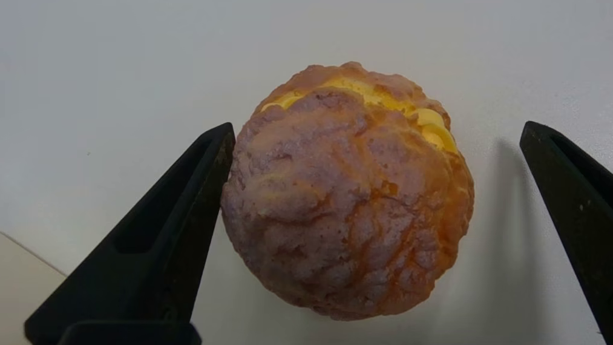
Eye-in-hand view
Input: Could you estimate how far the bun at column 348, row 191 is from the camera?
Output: 8.4 cm
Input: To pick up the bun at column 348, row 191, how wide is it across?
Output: 6.2 cm
